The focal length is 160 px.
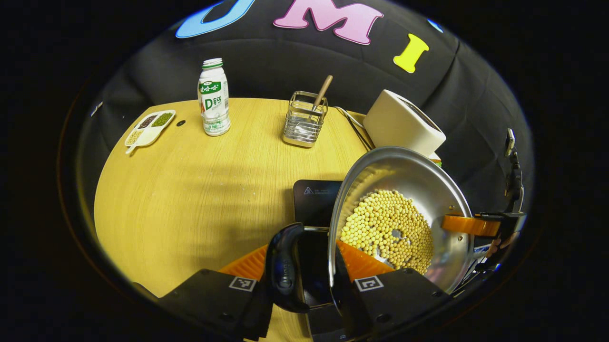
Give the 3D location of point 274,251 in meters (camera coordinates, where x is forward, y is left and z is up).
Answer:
(0.099, 0.022, -0.067)

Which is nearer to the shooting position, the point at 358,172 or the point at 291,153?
the point at 358,172

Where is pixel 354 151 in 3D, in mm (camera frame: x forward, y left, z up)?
(366, -128, 61)

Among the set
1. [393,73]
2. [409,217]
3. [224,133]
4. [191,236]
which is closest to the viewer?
[191,236]

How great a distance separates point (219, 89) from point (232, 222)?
0.878ft

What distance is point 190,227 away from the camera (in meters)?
0.174

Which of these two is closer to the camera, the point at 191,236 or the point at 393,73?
the point at 191,236

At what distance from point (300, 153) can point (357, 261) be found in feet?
0.869

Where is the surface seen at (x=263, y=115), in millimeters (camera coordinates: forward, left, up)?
(382, 112, 180)

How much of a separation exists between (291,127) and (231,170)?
151 millimetres

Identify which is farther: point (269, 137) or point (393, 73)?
point (393, 73)

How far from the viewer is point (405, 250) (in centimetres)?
17.7

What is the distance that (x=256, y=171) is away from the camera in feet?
0.883

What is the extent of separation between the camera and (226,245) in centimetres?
17.6

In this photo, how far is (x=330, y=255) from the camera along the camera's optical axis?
0.093 metres

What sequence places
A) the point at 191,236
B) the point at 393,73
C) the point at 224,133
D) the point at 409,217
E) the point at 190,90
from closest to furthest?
the point at 191,236, the point at 409,217, the point at 224,133, the point at 190,90, the point at 393,73

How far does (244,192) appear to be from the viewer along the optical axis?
23.8cm

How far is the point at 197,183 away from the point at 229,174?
0.065 metres

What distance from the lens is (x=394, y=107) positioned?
0.972 ft

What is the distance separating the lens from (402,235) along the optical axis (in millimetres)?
196

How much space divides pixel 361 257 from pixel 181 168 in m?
0.326

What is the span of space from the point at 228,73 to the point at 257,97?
16.8 centimetres

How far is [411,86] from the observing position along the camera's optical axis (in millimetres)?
507
